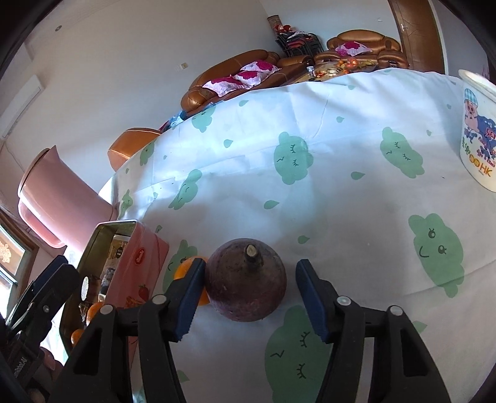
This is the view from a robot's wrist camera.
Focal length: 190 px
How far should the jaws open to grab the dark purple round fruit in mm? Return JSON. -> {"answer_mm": 47}
